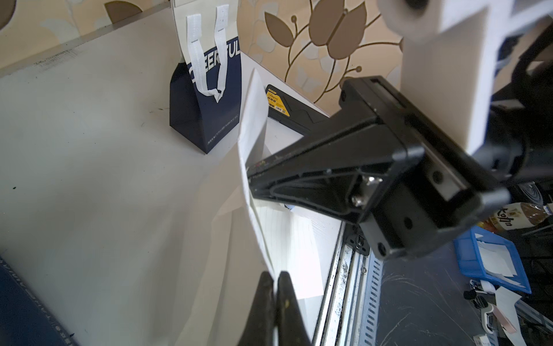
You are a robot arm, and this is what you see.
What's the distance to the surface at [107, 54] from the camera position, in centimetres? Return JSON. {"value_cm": 43.2}
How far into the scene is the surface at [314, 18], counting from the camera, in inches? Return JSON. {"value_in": 20.9}
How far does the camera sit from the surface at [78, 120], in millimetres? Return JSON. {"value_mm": 354}
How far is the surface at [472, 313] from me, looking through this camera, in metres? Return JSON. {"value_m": 0.499}
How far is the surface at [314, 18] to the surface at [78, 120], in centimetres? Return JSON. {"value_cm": 58.7}
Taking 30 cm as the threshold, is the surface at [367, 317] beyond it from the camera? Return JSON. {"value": true}
